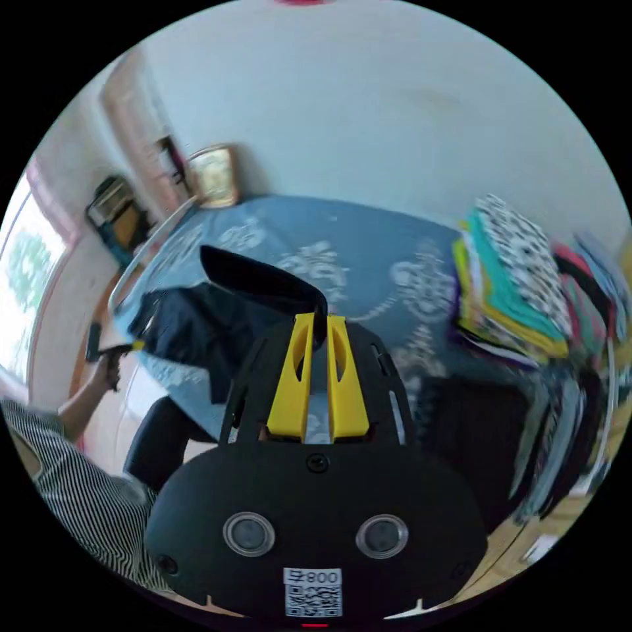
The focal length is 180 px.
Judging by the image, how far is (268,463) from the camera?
0.044 metres

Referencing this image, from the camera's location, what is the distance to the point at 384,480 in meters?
0.039

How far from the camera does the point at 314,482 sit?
0.040 metres

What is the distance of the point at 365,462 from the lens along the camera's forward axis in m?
0.044

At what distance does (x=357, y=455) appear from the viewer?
0.046m

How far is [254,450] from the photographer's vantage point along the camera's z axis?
0.046m

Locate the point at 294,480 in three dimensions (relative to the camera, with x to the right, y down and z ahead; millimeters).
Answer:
(-7, 44, 40)

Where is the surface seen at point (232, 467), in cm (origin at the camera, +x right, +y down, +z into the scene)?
(-2.6, 4.4, 4.1)

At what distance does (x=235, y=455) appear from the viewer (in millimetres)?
45

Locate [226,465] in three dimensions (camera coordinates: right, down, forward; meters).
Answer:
(-0.027, 0.043, 0.041)

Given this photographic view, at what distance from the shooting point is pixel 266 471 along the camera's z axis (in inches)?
1.64

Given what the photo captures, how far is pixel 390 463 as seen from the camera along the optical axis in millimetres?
43
